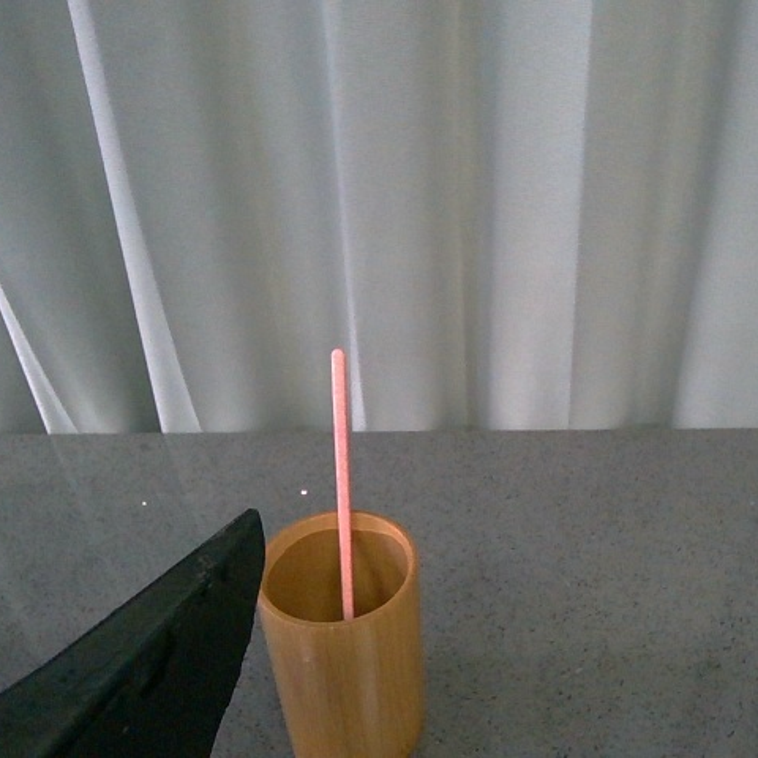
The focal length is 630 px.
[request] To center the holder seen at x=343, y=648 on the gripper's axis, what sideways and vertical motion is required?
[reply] 2.4 inches left; 6.9 inches down.
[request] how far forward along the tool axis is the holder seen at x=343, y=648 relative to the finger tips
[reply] 4.3 inches.
